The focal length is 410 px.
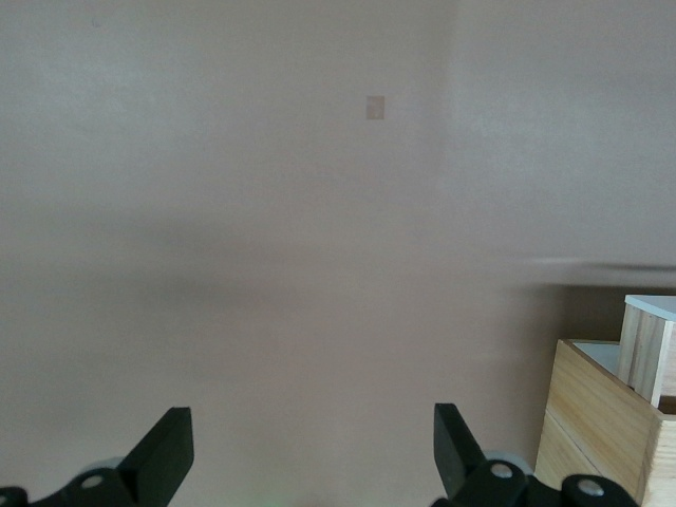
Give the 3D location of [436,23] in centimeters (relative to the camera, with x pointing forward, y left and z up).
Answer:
(51.4, -12.1, 29.7)

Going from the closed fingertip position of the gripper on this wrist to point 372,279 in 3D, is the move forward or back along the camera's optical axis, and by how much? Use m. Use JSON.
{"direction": "forward", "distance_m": 0.423}

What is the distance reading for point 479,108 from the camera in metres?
0.535

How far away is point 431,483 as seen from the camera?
2.160 feet

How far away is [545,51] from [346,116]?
266 mm

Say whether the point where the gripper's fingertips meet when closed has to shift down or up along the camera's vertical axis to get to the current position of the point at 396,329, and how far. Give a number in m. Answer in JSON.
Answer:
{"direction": "down", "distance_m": 0.042}

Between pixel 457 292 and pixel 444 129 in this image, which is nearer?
pixel 444 129

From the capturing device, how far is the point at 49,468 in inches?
26.21

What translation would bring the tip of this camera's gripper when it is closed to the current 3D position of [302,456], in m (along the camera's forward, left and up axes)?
(0.487, 0.052, -0.256)

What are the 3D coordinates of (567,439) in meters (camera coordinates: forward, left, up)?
(0.554, -0.309, -0.248)

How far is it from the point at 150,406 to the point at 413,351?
418 mm

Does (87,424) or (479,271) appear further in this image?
(87,424)

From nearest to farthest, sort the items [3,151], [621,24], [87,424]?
[621,24] < [3,151] < [87,424]

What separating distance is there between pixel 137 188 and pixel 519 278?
0.551 m

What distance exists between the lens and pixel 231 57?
20.78 inches

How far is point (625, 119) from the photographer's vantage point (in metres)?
0.535

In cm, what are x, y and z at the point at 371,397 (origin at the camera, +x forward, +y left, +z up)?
(62.7, -4.6, -21.4)

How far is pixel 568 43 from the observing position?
516 mm

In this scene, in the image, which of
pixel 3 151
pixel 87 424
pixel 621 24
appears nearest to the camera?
pixel 621 24

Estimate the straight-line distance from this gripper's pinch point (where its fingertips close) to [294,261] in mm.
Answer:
427

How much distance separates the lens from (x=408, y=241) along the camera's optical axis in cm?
57.5

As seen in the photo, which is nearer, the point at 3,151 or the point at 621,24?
the point at 621,24

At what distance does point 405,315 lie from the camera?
59.8 cm

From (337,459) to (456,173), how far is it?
477mm

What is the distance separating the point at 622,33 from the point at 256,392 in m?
0.700

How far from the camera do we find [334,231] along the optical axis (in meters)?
0.573

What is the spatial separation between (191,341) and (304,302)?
18.3 cm
